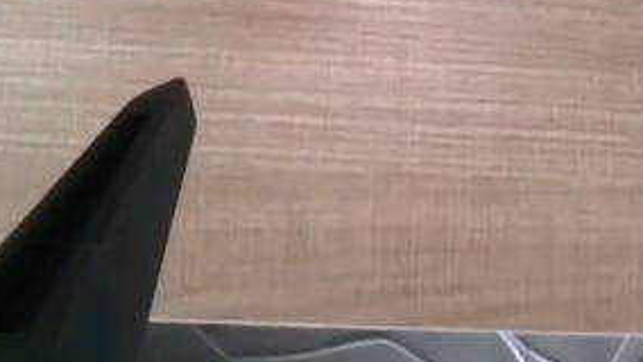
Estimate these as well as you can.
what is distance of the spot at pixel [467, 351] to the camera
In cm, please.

The depth is 102.0 centimeters.

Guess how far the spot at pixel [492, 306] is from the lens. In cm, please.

Close to 26.5 centimeters.

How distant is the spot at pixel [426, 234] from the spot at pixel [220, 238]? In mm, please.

About 73 millimeters.

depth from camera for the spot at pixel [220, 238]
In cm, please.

Somewhere near 26.9 centimeters.

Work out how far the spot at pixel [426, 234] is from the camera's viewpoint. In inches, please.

Somewhere near 10.5 inches.

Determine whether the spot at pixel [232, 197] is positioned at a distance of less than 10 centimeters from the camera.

no

